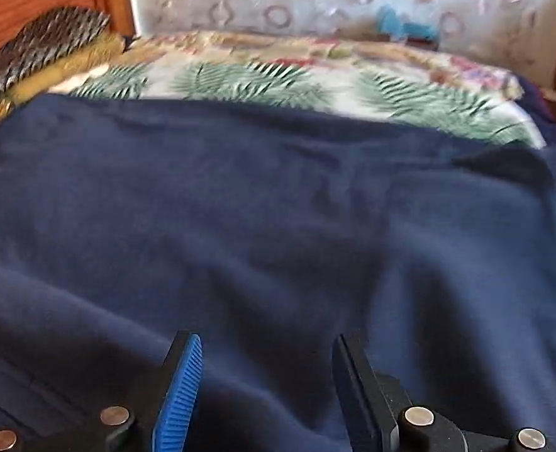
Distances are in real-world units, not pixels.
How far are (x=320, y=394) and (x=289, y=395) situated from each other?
0.041 ft

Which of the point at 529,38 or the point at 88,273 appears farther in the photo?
the point at 529,38

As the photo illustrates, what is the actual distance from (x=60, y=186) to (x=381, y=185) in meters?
0.221

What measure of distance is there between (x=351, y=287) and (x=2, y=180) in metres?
0.270

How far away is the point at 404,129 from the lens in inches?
12.00

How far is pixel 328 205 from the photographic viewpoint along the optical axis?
237 millimetres

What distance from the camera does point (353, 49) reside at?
128.2cm

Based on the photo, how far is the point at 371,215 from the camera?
22.8cm

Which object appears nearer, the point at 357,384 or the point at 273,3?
the point at 357,384

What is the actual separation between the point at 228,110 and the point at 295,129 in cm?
6.5

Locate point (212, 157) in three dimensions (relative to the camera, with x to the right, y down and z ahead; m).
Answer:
(-0.047, -0.049, 0.278)

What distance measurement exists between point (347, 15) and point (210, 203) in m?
2.024

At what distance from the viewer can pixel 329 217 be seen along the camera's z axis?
0.750 ft

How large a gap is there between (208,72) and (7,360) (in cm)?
38.4

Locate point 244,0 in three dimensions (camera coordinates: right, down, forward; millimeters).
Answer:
(-177, -1258, 1959)

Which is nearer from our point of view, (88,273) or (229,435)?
(229,435)

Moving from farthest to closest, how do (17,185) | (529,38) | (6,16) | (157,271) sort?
(529,38)
(6,16)
(17,185)
(157,271)

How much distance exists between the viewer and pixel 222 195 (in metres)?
0.246

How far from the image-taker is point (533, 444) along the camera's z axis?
0.196ft

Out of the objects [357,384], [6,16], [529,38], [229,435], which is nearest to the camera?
[357,384]

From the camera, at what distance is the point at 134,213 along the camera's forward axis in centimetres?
23.2

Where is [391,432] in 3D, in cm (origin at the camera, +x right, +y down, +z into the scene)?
(2.3, 4.1, 7.0)

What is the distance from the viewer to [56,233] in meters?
0.217
